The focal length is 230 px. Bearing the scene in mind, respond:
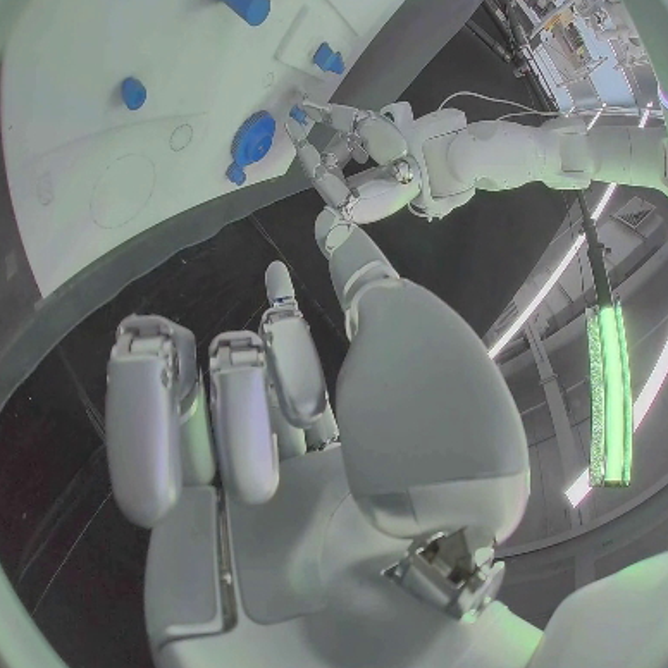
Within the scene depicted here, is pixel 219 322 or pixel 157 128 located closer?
pixel 157 128

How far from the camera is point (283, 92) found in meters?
0.21

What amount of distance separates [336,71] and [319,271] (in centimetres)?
63.4

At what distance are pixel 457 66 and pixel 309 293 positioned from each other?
0.81 metres

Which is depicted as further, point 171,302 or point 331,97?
point 171,302

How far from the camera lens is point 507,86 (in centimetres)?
41.8

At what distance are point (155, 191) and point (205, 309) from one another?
0.57m

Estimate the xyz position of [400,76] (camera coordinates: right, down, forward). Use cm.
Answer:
(16.1, -51.2, 42.1)

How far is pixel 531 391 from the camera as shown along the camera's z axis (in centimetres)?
217.4

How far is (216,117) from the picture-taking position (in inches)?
6.68

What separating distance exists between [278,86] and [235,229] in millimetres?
588

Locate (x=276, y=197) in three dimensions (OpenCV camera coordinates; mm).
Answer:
(-128, -237, 463)

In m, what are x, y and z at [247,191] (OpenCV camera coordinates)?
(-0.147, -0.186, 0.342)

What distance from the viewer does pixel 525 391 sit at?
2248mm

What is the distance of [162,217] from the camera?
0.21 m

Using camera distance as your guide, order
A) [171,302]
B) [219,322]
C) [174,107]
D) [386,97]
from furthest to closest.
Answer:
[219,322]
[171,302]
[386,97]
[174,107]

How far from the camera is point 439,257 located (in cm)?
83.4

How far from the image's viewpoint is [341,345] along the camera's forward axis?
2.987ft

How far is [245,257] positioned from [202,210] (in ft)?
1.72

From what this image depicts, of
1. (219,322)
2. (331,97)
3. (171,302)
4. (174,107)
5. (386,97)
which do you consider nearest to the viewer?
(174,107)

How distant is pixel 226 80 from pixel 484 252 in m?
0.96

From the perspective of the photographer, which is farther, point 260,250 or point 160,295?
point 260,250

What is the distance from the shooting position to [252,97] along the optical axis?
0.603 ft
